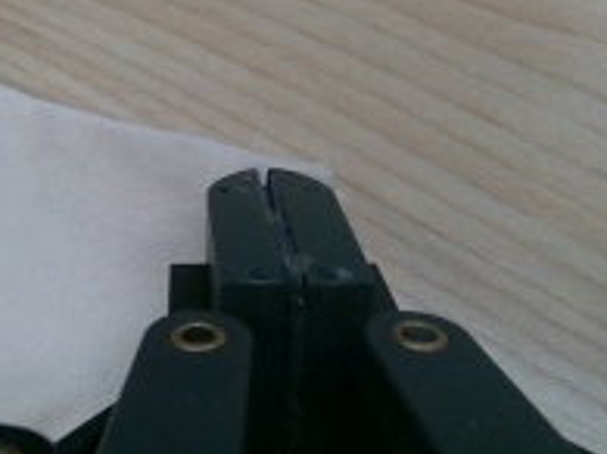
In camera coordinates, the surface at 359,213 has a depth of 0.124 m.
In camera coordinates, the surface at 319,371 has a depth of 0.079 m.
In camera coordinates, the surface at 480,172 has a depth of 0.127 m.
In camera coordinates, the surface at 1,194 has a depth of 0.124 m.
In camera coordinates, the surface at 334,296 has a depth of 0.077 m.
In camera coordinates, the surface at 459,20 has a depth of 0.143 m.
